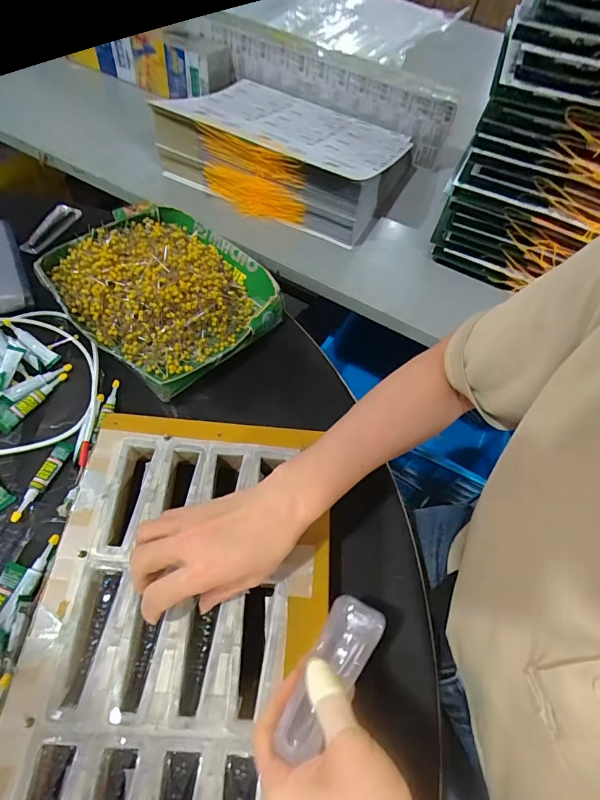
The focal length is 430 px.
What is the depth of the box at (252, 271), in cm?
54.9
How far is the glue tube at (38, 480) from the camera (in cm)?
41.5
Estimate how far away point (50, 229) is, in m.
0.607
